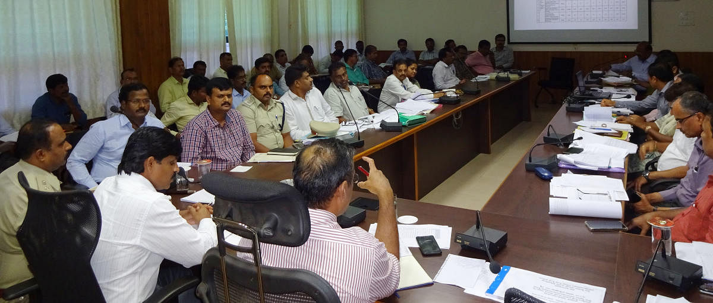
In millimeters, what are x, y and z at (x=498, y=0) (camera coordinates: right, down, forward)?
(2335, -2491, 9539)

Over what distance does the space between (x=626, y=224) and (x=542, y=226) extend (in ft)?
3.32

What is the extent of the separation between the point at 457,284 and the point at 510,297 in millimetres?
552

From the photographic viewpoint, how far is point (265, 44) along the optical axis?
837 centimetres

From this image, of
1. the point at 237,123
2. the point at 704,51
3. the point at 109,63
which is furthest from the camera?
the point at 704,51

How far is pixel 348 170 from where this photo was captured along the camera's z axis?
1.58 meters

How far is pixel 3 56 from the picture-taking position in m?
5.14

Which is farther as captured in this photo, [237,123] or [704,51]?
[704,51]

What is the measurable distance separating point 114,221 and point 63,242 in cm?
16

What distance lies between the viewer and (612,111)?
455 centimetres

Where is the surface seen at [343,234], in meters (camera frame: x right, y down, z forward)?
(-0.03, 0.21, 1.43)

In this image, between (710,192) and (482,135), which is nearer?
(710,192)

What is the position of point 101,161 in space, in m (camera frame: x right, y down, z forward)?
(-1.49, 0.06, 3.38)

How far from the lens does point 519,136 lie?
22.6 feet

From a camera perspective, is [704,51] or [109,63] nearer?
[109,63]

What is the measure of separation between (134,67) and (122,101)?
2.71 metres

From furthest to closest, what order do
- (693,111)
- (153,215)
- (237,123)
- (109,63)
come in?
(109,63), (237,123), (693,111), (153,215)

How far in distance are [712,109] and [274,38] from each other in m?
6.58

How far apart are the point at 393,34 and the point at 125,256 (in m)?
9.34

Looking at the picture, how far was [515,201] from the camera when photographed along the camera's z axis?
8.18ft

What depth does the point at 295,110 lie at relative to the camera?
445 centimetres

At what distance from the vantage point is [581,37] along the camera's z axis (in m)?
8.97

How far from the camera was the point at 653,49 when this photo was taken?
8492 millimetres
